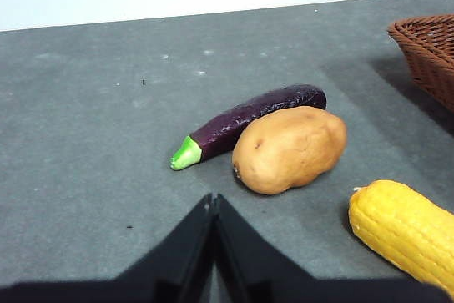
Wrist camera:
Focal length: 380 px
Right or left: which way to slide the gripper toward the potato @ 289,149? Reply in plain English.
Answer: It's right for the potato @ 289,149.
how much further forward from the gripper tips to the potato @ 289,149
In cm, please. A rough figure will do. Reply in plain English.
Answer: 14 centimeters forward.
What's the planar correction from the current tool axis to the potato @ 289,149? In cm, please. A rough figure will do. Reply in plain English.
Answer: Move 6 centimeters right and 4 centimeters down.
